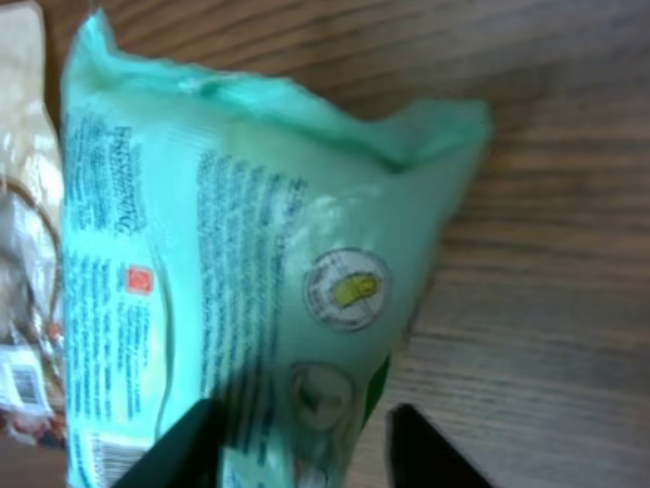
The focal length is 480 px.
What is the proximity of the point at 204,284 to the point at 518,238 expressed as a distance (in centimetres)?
11.7

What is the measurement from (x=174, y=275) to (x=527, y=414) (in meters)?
0.15

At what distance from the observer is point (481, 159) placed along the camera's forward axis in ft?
0.54

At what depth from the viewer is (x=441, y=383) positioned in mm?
190

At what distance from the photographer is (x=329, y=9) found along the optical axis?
168mm

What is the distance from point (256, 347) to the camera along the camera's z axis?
8.8 centimetres

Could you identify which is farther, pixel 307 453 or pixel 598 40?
pixel 598 40

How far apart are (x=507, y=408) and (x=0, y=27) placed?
0.27 m

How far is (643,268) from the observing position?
0.15 meters

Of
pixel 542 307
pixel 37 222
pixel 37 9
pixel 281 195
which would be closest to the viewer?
pixel 281 195

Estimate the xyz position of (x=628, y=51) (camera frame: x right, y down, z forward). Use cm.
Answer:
(8.7, -5.5, 14.1)

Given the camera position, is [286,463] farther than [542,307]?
No

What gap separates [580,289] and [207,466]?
0.14 metres

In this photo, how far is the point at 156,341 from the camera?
92mm

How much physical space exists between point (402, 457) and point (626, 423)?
130mm

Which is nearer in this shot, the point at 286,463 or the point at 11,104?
the point at 286,463

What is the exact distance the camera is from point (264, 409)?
0.292ft

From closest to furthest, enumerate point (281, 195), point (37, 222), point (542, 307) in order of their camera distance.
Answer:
point (281, 195) < point (542, 307) < point (37, 222)

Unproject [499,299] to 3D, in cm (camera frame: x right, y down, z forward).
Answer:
(6.2, 2.0, 17.3)

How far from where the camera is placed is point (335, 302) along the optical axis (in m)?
0.09

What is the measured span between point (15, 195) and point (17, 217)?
0.47 inches

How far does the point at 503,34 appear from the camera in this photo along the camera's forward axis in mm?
151

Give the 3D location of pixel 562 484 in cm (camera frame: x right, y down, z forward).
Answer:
(9.0, 9.1, 18.3)
